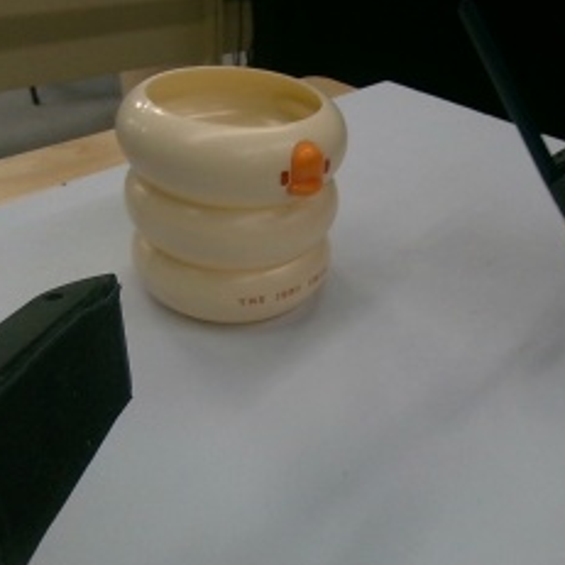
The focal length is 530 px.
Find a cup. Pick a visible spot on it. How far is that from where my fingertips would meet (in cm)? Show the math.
Where the fingertips would meet: at (377, 298), depth ≈ 11.2 cm
Cup: at (228, 189), depth ≈ 21.4 cm
Forward = object depth − fingertip depth = 21.4 − 11.2 = 10.2 cm
Right of the fingertips ≈ -5.1 cm
Down from the fingertips ≈ -4.2 cm
Distance = √(forward² + right² + down²) = √(10.2² + (-5.1)² + (-4.2)²) = 12.2 cm
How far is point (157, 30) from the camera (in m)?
1.620
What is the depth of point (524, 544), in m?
0.193
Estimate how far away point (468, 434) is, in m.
0.228
